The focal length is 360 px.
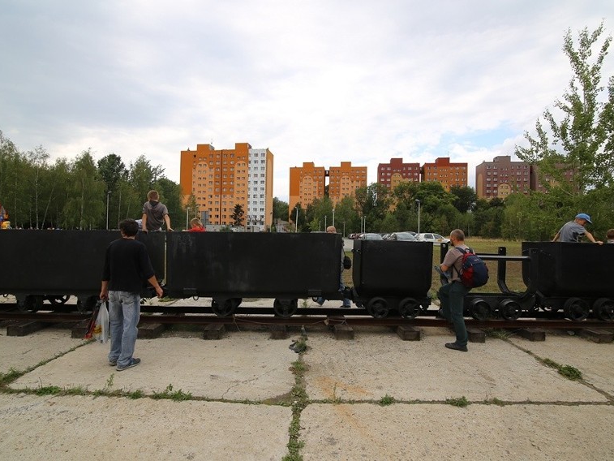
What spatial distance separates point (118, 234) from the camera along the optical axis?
229 inches

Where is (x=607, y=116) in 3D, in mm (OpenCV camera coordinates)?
(8555, -3237, 10268)

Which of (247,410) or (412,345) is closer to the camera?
(247,410)

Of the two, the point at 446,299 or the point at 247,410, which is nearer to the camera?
the point at 247,410

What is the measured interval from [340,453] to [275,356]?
2.17 m

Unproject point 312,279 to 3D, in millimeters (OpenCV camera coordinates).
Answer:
(91, 805, 5860)

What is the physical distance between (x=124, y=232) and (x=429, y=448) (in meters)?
4.11

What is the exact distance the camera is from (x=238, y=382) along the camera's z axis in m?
4.03

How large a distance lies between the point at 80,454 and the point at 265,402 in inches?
61.7

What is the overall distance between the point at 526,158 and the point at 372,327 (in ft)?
30.6

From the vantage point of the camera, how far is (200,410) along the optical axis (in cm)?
340

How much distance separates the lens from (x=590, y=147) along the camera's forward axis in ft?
33.7

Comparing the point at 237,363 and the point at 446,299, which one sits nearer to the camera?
the point at 237,363

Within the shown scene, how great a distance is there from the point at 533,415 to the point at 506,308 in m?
3.07

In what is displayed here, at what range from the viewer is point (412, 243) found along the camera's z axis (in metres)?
5.96

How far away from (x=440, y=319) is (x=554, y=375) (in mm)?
2036

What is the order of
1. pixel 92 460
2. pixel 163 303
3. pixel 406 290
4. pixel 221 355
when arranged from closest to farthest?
pixel 92 460
pixel 221 355
pixel 406 290
pixel 163 303

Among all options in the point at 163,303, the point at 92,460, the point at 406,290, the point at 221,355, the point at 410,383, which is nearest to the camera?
the point at 92,460

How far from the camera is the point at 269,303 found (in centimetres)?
852

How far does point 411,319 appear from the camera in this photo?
605 cm

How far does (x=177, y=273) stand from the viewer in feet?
19.1

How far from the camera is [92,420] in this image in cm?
320

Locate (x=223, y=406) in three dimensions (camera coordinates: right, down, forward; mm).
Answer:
(-814, 1710, 3481)
